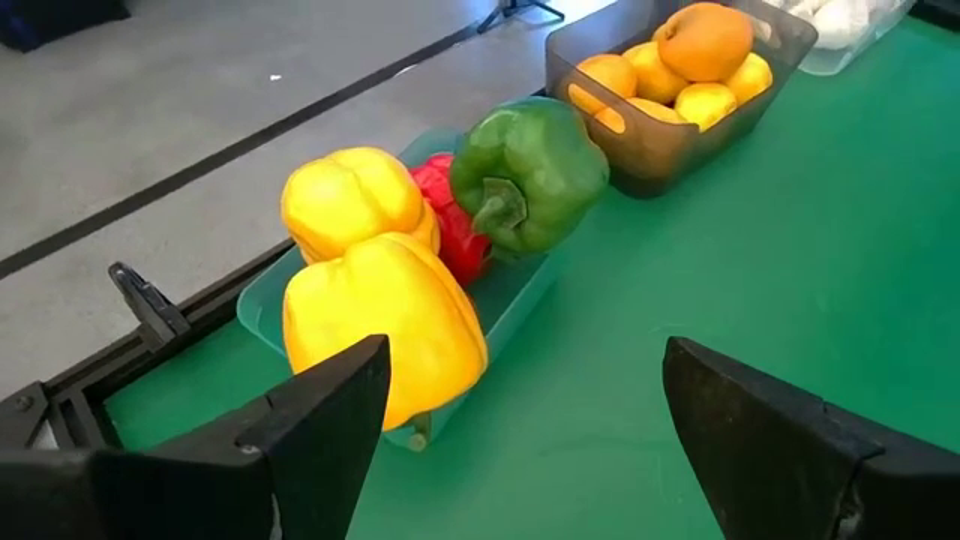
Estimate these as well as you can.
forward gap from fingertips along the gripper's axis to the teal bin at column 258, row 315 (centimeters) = 14
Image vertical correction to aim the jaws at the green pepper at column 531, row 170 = up
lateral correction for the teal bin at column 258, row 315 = left
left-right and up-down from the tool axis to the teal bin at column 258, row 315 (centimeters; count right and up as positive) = -13, -6
